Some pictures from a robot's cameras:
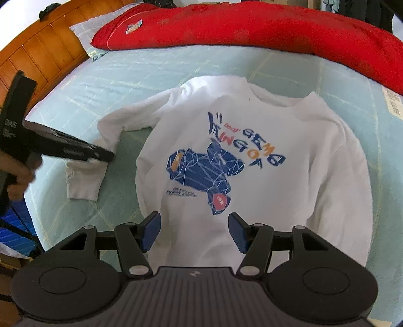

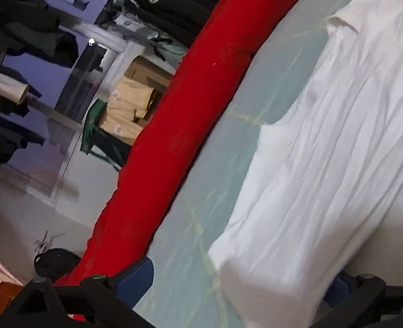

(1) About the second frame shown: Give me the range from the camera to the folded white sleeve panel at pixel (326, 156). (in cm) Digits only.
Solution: 15.4
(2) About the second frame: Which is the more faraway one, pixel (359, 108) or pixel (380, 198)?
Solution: pixel (359, 108)
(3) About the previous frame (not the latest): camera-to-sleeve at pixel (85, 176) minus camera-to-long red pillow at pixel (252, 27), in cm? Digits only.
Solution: -9.5
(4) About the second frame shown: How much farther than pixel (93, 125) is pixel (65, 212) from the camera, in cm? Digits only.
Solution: 73.5
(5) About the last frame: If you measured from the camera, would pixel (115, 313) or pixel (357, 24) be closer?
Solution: pixel (115, 313)
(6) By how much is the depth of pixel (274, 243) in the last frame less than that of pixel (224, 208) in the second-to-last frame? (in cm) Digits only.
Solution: 6.7
